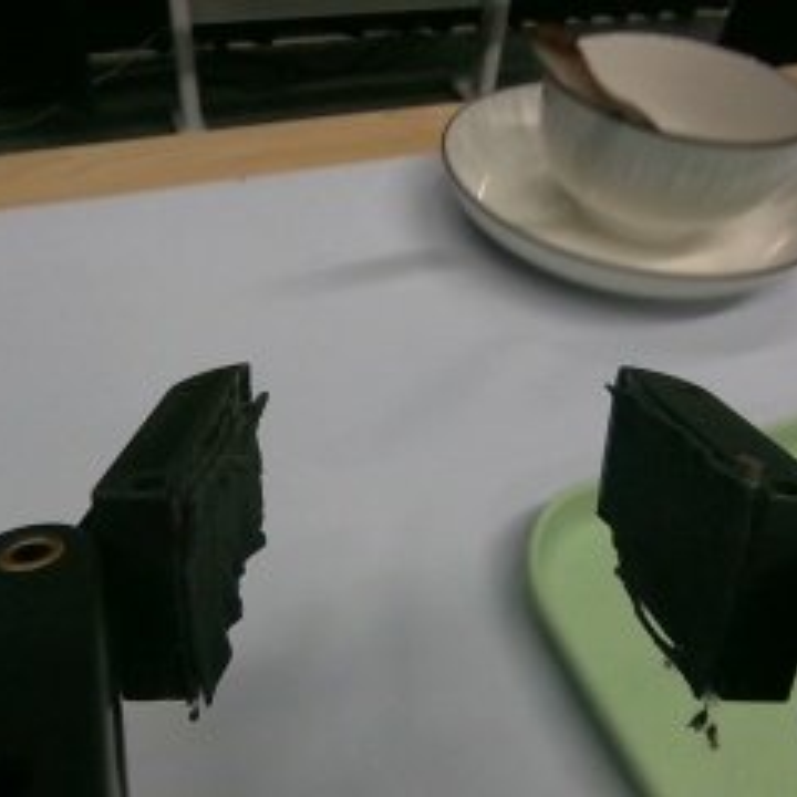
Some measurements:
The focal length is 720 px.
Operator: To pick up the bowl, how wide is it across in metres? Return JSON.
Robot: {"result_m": 0.103}
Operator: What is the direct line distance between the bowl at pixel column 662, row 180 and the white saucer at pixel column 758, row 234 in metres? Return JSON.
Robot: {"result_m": 0.074}
